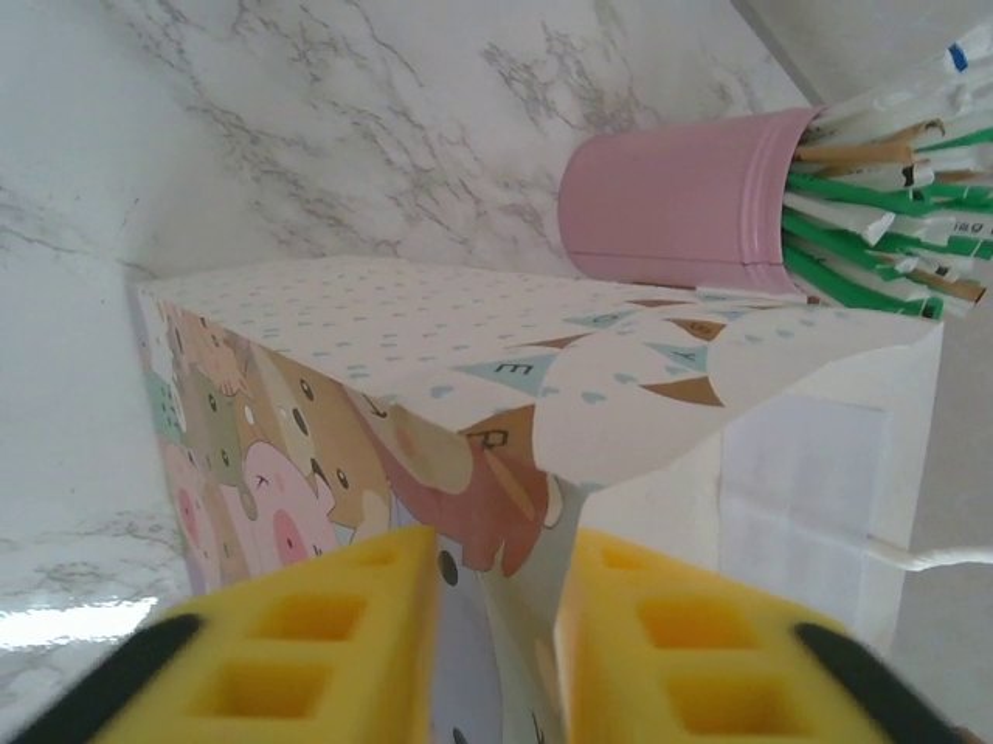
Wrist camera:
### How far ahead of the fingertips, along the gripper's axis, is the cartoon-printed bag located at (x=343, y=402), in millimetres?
Estimated 29 millimetres.

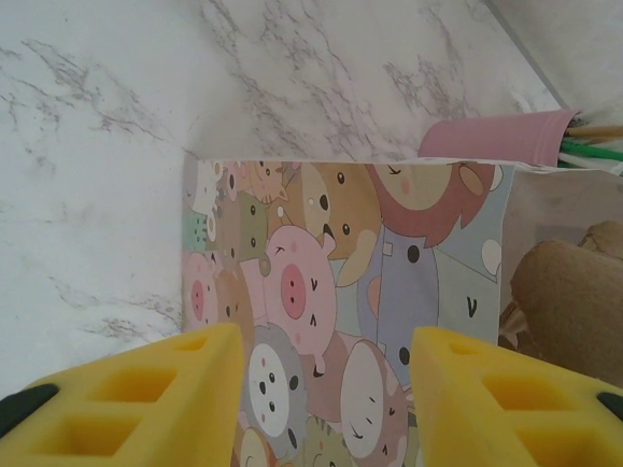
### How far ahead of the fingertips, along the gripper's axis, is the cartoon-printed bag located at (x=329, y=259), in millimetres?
Estimated 78 millimetres.

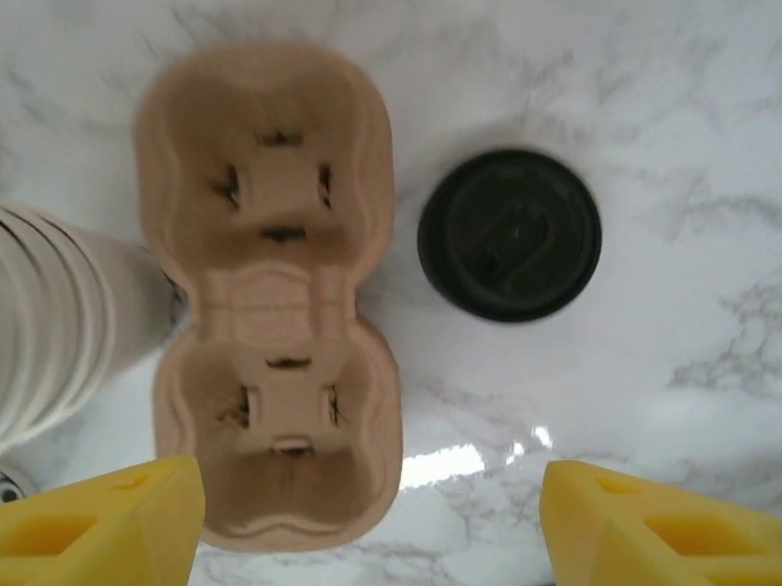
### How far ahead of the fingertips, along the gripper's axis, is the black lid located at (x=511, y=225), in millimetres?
Estimated 170 millimetres.

